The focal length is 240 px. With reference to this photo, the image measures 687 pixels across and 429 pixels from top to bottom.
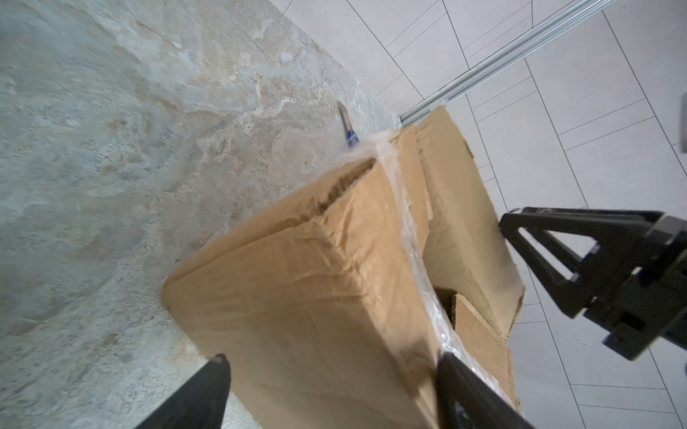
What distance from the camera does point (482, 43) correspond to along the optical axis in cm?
56.2

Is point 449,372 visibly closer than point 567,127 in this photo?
Yes

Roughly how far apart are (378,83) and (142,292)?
641 mm

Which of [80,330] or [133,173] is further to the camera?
[133,173]

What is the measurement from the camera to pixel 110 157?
0.163 metres

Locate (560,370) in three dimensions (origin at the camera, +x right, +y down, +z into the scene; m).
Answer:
(0.509, 0.294, 0.531)

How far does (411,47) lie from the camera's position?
21.03 inches

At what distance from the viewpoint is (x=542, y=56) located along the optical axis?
1.837 feet

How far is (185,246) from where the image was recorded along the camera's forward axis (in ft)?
0.597

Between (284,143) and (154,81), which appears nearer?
(154,81)

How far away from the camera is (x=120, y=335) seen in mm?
142

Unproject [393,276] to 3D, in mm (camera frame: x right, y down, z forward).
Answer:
(20, 15, 80)

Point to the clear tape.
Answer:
(412,259)

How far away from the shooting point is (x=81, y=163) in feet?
0.496

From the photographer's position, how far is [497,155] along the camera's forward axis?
615mm

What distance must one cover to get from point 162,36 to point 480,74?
2.323ft

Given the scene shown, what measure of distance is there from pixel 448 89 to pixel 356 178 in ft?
2.487

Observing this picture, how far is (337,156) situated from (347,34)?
0.883ft
